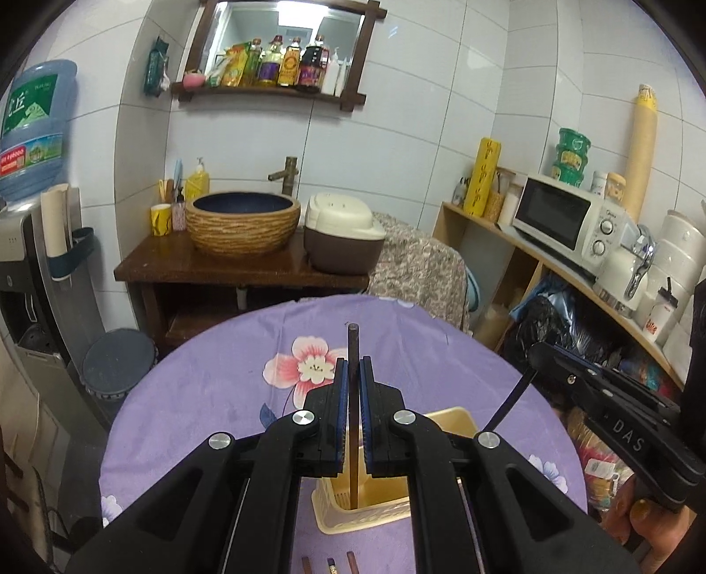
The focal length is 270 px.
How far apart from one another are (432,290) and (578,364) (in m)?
0.785

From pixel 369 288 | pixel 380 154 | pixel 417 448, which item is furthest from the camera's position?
pixel 380 154

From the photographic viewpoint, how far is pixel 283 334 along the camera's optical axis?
1.619ft

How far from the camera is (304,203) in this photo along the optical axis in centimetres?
108.7

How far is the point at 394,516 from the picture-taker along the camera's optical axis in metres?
0.236

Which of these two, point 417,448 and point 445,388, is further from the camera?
point 445,388

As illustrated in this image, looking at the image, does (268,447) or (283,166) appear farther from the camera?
(283,166)

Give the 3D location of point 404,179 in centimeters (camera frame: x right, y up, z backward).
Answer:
(23.2, 53.1, -113.7)

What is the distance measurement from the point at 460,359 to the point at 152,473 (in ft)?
1.879

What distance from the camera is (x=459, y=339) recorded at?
1.901 ft

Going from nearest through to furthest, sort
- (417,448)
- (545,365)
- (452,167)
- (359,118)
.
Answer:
(417,448) < (545,365) < (359,118) < (452,167)

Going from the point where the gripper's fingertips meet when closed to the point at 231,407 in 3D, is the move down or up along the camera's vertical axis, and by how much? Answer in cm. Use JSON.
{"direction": "down", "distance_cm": 12.4}

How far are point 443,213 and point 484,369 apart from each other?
95.6cm

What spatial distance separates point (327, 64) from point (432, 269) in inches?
33.46

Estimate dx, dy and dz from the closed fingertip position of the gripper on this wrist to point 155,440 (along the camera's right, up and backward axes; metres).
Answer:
(-0.263, -0.157, -0.120)

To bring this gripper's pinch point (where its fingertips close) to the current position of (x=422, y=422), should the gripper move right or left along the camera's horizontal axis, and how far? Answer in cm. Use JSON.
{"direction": "right", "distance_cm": 2.1}

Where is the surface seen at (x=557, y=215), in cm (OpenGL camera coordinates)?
(71.2, 28.2, -71.7)

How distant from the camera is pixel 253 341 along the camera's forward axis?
0.458m

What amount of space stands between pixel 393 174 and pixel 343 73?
508 millimetres

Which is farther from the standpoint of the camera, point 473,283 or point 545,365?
point 473,283

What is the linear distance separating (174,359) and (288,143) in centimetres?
90.4

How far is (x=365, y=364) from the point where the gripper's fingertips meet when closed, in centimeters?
1.9

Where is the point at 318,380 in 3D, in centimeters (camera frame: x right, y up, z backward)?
(-5.7, -13.5, -42.2)

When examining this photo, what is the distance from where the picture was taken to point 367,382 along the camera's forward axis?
98 mm

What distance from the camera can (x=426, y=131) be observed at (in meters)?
1.029

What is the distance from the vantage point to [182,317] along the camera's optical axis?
2.809 feet

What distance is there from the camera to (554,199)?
723 millimetres
